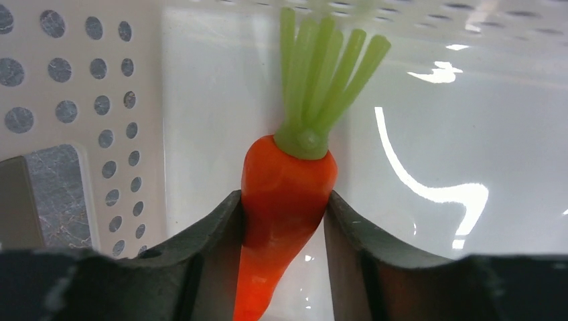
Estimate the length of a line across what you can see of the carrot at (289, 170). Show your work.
Actual size ≈ 4.0 cm
Opposite edges: (244, 159), (335, 182)
Apparent size = √((335 - 244)² + (182 - 159)²) = 94 px
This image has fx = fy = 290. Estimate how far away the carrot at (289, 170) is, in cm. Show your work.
Depth = focal length · actual size / apparent size = 290 · 4.0 / 94 = 12.3 cm
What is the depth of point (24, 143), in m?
0.090
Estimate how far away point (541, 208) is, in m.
0.134
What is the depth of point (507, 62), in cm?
11.9
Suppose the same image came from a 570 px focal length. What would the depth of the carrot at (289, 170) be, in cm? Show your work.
Depth = focal length · actual size / apparent size = 570 · 4.0 / 94 = 24.3 cm
